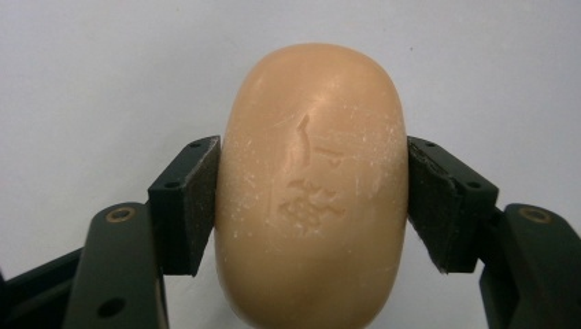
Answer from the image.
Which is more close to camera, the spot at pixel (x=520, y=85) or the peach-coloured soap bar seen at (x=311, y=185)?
The peach-coloured soap bar seen at (x=311, y=185), by the look of it.
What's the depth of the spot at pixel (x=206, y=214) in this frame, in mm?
It's about 86 millimeters away.
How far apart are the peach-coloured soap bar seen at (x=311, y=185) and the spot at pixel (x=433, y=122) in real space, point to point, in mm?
Approximately 123 millimeters.
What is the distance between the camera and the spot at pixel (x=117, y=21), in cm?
Roughly 18.2 centimeters.
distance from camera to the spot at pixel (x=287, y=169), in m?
0.078 meters, roughly.
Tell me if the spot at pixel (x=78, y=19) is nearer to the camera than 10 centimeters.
No.
